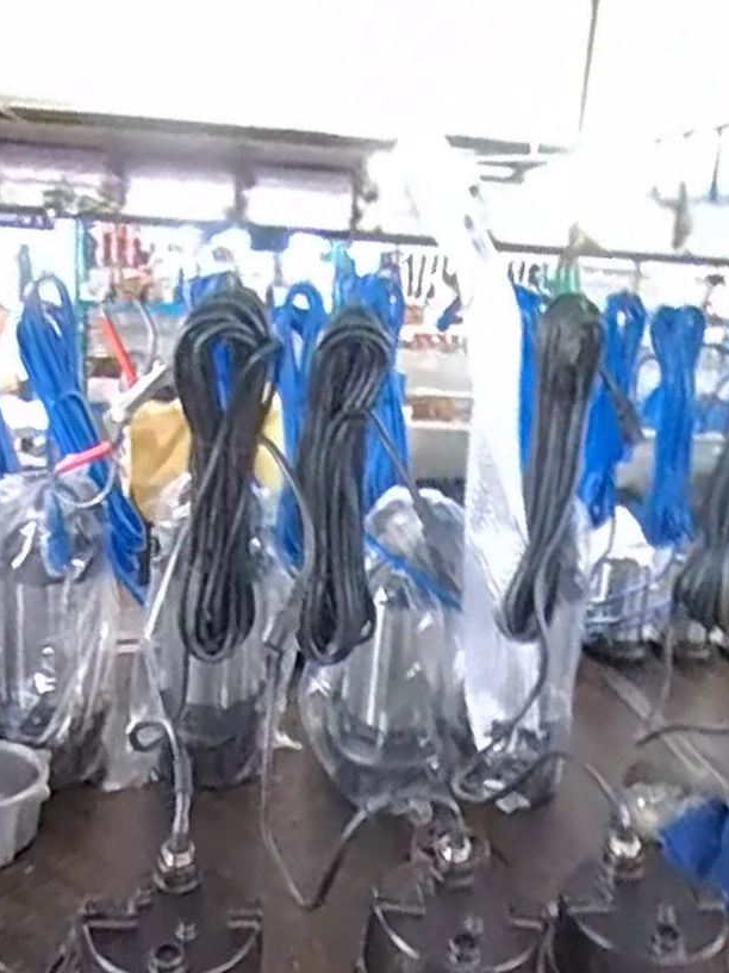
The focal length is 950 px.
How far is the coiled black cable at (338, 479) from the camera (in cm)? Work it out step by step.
Edge pixels: (352, 305), (327, 663)
Actual size ≈ 34.7 cm
Size in the image = √((352 − 327)² + (663 − 305)²) = 359 px
Depth = focal length × actual size ÷ size in the image = 950 × 34.7 ÷ 359 = 91.8 cm
